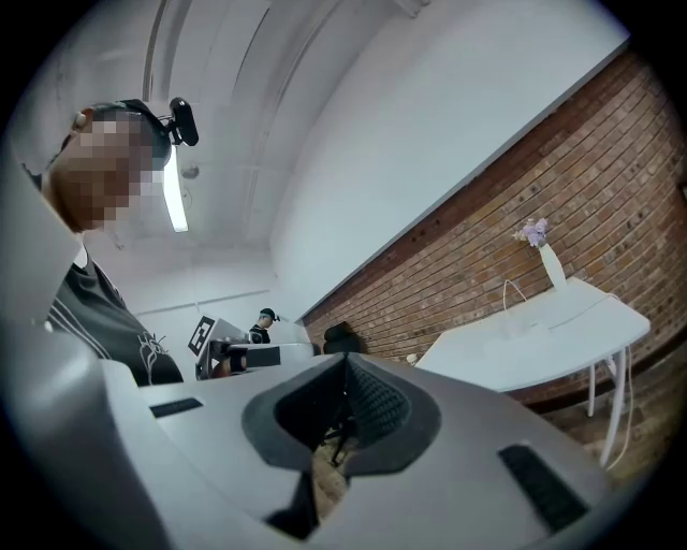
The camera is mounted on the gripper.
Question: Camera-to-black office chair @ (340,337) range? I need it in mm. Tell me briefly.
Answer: That's 1664 mm.

